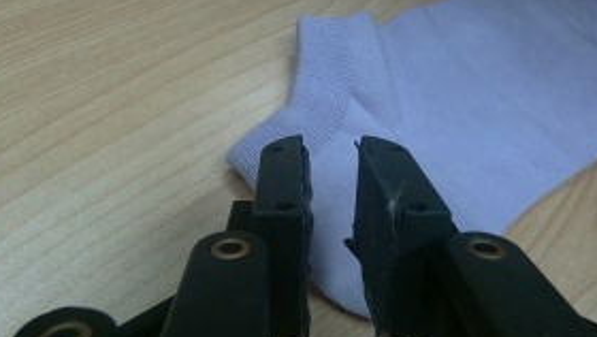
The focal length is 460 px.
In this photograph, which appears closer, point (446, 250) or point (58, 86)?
point (446, 250)

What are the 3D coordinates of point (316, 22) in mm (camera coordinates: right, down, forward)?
(6, -48, 151)

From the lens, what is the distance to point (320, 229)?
110 millimetres

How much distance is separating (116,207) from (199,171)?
2.5 cm

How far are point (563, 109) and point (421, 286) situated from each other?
12.0 centimetres

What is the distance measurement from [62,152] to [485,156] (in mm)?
128

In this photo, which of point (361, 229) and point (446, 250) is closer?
point (446, 250)

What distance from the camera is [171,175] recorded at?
0.13 metres

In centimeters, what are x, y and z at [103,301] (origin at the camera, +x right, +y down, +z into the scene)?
(-4.8, 3.2, 11.2)

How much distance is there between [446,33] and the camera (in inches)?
6.81

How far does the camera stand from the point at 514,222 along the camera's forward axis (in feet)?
0.46

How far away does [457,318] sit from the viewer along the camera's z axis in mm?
69

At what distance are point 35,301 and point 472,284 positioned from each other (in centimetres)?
9.9

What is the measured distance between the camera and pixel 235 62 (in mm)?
154

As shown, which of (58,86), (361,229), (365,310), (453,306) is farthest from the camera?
(58,86)

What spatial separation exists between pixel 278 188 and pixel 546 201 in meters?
0.10

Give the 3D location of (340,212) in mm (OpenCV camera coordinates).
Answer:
(10, 11, 115)

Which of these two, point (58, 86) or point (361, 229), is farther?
point (58, 86)

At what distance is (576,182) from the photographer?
0.501 ft

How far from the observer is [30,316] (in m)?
0.11

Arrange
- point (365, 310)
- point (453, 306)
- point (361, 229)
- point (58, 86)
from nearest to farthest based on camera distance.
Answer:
point (453, 306) → point (361, 229) → point (365, 310) → point (58, 86)

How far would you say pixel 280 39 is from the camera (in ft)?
0.53

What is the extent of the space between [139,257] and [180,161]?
0.098 feet
